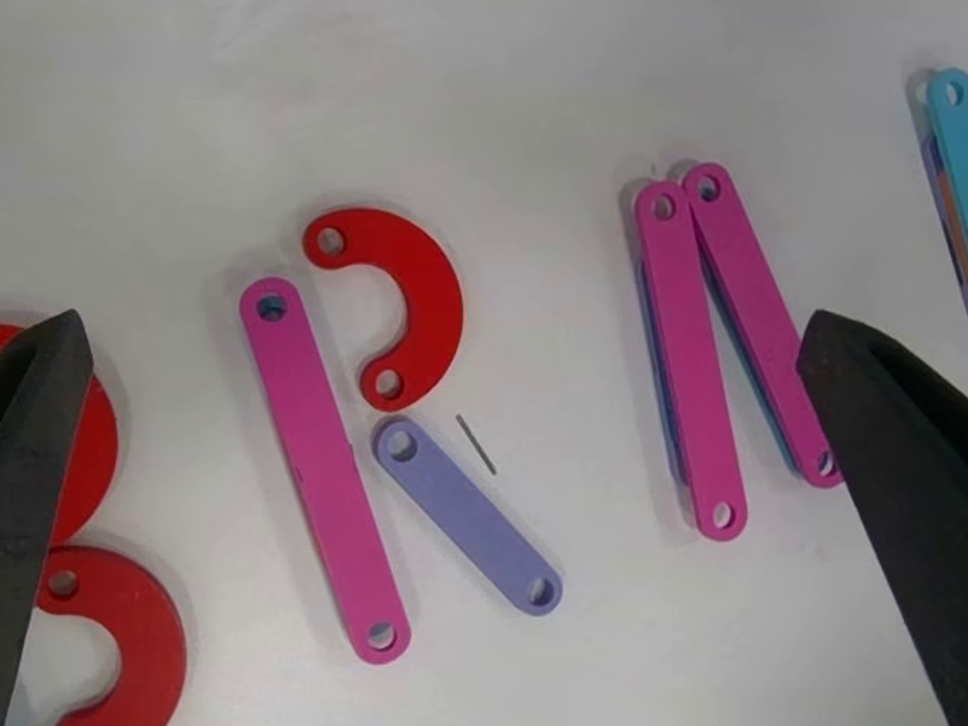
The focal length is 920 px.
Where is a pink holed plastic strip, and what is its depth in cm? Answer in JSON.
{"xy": [303, 406], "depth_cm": 29.4}
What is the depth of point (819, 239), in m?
0.35
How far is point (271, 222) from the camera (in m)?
0.30
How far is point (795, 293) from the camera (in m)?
0.35
